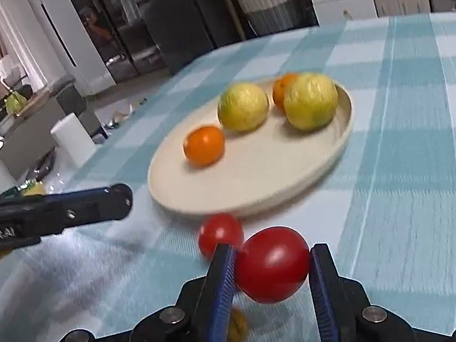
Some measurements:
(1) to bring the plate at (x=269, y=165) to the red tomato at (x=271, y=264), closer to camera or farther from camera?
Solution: closer
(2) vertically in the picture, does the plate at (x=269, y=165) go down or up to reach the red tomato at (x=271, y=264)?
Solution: down
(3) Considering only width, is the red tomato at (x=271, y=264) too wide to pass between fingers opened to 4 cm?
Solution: nope
